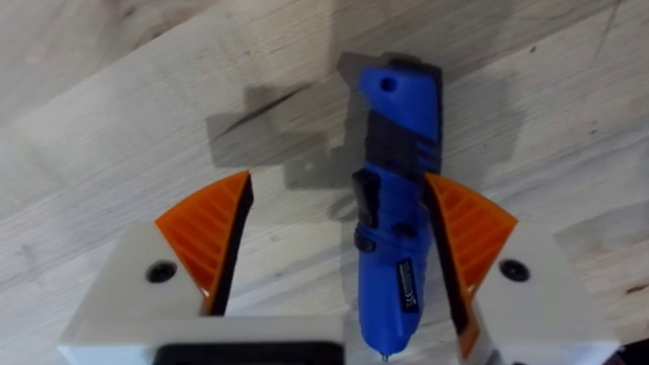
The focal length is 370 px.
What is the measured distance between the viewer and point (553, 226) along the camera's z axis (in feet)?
0.867

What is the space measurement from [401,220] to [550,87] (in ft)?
0.387

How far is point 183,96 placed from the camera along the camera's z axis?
0.211m

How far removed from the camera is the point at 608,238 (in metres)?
0.271

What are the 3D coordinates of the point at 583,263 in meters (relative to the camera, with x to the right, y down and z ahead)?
(0.195, 0.066, 0.283)

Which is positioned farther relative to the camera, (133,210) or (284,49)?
(133,210)

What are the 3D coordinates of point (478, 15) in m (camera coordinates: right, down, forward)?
(0.077, -0.084, 0.191)

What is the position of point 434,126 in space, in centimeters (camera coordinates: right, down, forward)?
(4.9, -2.4, 17.1)

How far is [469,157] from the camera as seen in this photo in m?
0.233

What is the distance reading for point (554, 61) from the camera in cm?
20.3

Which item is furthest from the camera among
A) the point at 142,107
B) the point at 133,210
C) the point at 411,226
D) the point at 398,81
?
the point at 133,210

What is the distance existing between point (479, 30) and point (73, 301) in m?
0.345

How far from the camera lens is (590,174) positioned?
242 mm

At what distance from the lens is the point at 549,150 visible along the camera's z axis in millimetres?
232

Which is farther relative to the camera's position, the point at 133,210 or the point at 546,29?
the point at 133,210

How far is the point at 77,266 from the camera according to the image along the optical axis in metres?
0.274

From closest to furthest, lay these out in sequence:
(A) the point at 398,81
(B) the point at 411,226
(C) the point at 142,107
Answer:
(A) the point at 398,81 < (B) the point at 411,226 < (C) the point at 142,107

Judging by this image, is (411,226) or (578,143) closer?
(411,226)

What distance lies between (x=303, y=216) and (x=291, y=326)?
163 mm

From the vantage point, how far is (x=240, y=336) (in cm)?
9.2

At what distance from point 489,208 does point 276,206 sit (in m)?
0.143

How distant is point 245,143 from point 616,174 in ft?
0.787

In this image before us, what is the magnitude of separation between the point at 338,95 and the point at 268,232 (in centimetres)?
11.0
